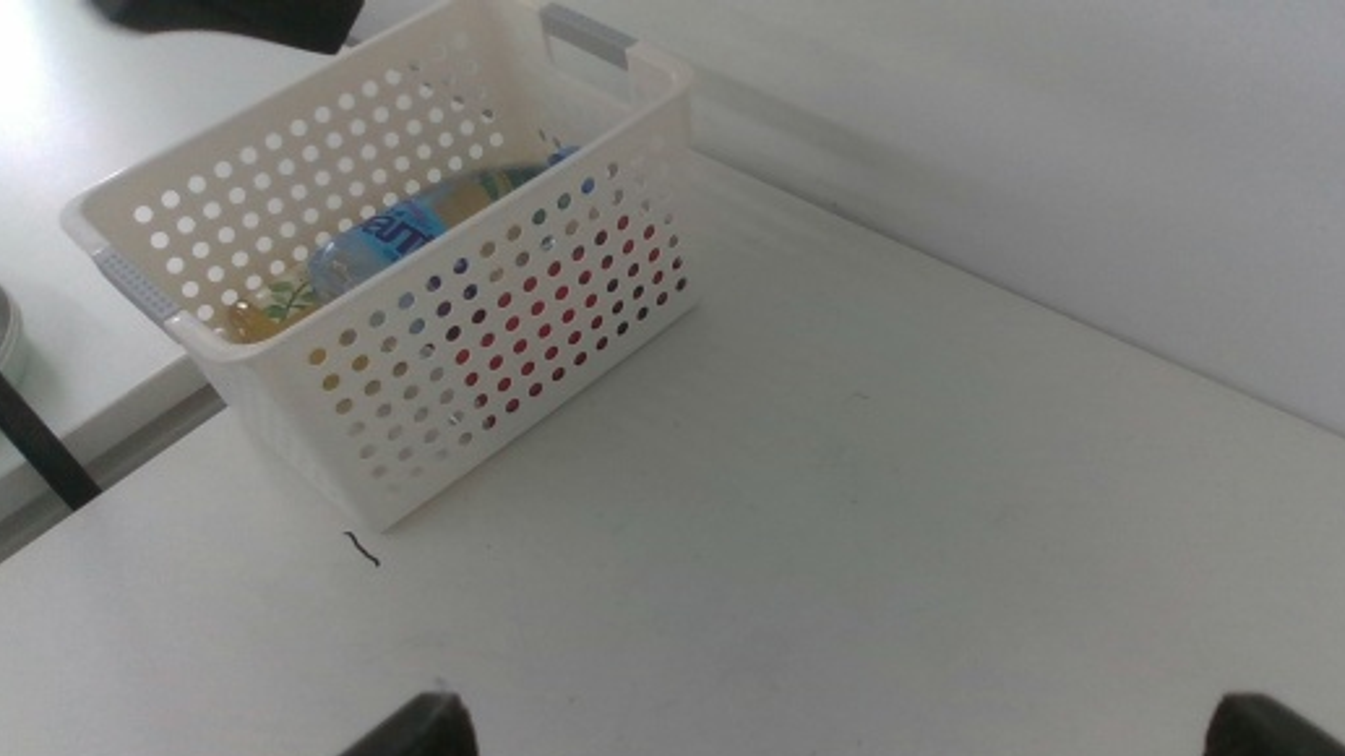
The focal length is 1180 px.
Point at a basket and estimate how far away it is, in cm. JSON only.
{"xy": [418, 374], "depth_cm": 55.6}
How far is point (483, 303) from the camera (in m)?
0.564
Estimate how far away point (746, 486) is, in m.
0.606
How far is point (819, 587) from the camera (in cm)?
56.0
